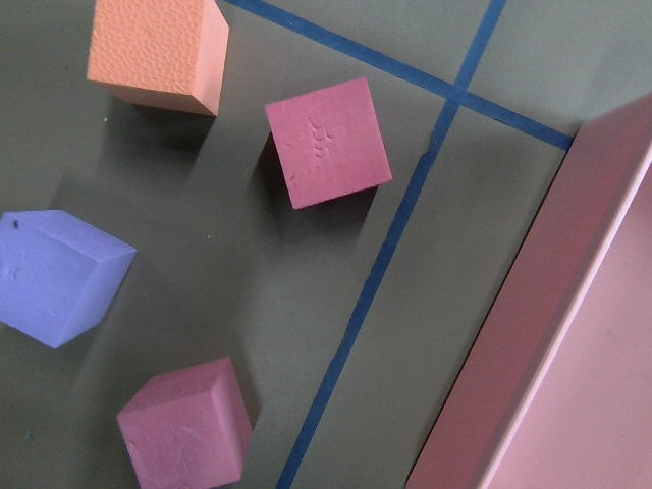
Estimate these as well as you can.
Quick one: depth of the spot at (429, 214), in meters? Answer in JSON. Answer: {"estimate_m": 0.327}
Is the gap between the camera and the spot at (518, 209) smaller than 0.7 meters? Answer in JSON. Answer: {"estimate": true}
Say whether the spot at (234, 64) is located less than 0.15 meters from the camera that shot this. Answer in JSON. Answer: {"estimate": false}
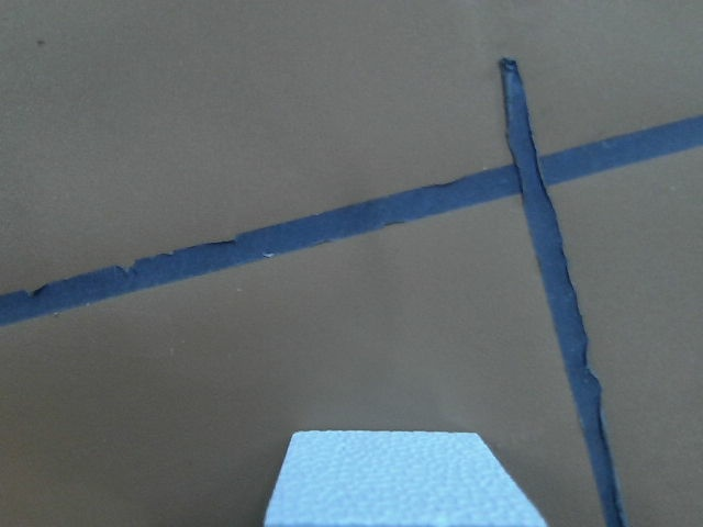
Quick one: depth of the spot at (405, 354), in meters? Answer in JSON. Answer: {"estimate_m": 0.166}
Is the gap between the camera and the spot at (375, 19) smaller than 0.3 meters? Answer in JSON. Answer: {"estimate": true}
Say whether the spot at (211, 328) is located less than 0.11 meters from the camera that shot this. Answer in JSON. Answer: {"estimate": false}
